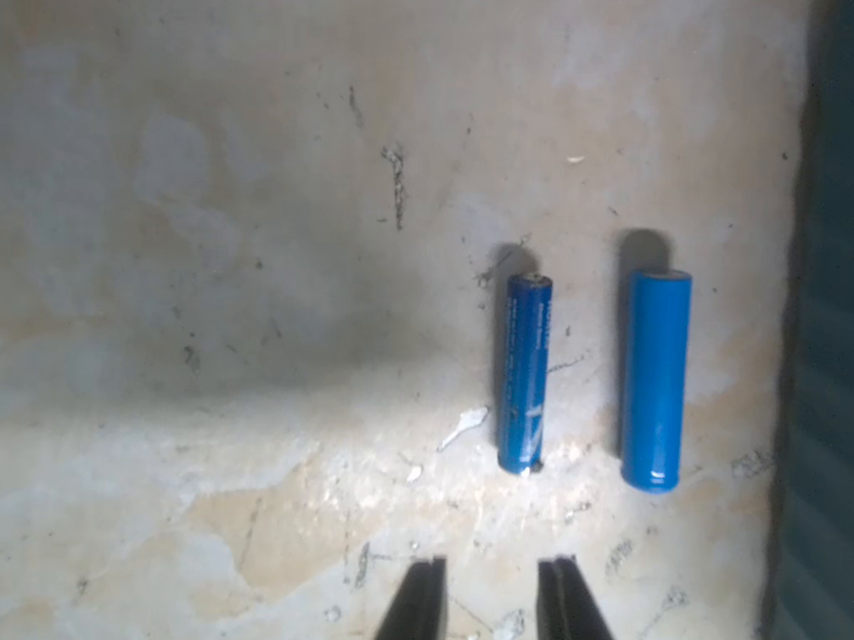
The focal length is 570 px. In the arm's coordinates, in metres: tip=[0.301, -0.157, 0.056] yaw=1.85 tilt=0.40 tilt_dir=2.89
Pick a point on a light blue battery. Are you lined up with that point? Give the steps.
Light blue battery: at (656, 378)
Where the gripper would land: (473, 464)
Offset right in the image ≈ 0.040 m
Offset up in the image ≈ 0.022 m
Image right, in the arm's axes = (cos(yaw), sin(yaw)) = (cos(1.85), sin(1.85)) = (-0.276, 0.961)
Image up, in the arm's axes = (-sin(yaw), cos(yaw)) = (-0.961, -0.276)
Move = offset right · image right + offset up · image up = 0.040 · (-0.276, 0.961) + 0.022 · (-0.961, -0.276) = (-0.032, 0.032) m
Goal = tip + move = (0.301, -0.157) + (-0.032, 0.032) = (0.269, -0.125) m
Length of the move = √((-0.032)² + 0.032²) = 0.045 m
Lined up (within 0.02 m)? 0.045 ≥ 0.02, so no
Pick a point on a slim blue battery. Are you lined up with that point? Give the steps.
Slim blue battery: at (525, 370)
Where the gripper would land: (473, 464)
Offset right in the image ≈ 0.010 m
Offset up in the image ≈ 0.024 m
Image right, in the arm's axes = (cos(yaw), sin(yaw)) = (cos(1.85), sin(1.85)) = (-0.276, 0.961)
Image up, in the arm's axes = (-sin(yaw), cos(yaw)) = (-0.961, -0.276)
Move = offset right · image right + offset up · image up = 0.010 · (-0.276, 0.961) + 0.024 · (-0.961, -0.276) = (-0.026, 0.003) m
Goal = tip + move = (0.301, -0.157) + (-0.026, 0.003) = (0.275, -0.154) m
Length of the move = √((-0.026)² + 0.003²) = 0.026 m
Lined up (within 0.02 m)? 0.026 ≥ 0.02, so no
